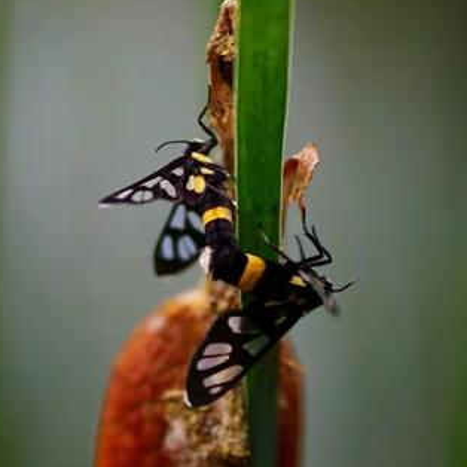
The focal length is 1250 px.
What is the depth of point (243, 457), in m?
0.134
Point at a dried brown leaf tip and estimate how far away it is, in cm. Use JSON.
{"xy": [223, 75], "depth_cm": 13.2}
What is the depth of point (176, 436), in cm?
14.4
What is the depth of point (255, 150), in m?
0.122
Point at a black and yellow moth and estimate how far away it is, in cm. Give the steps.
Location: (258, 316)
Edges: (185, 400), (319, 240)
Size in the image = sqrt((319 - 185)**2 + (400 - 240)**2) = 209 px
Actual size ~ 2.2 cm
Distance = focal length * actual size / size in the image = 1250 * 2.2 / 209 = 13.2 cm
